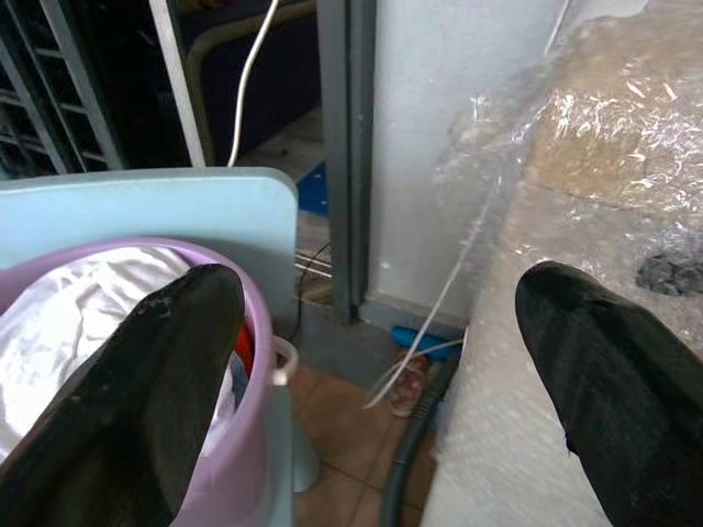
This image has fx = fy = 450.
Prompt: From pixel (582,104), how far is pixel (17,393)? I need it in centimeters. Round it. Answer in a sentence.
Response: My estimate is 46 centimetres.

Prompt: i need the depth for pixel (458,47)
I need it in centimeters. Round it. Answer in a sentence.
Response: Its depth is about 74 centimetres.

Prompt: Camera distance of pixel (582,104)? I need it in centimeters. Round it. Tell me briefly.
Response: 19 centimetres from the camera.

Prompt: camera to pixel (416,240) distance pls
I need it in centimeters. Round it. Tell me briefly.
Response: Somewhere near 99 centimetres.

Prompt: Seen from the camera, which is farther off, pixel (17,393) or pixel (578,93)? Answer in a sentence.
Response: Pixel (17,393) is further away.

Prompt: What distance separates pixel (605,383) from the camera? I need it in centimeters. Round it. Tell me briefly.
Response: Roughly 7 centimetres.

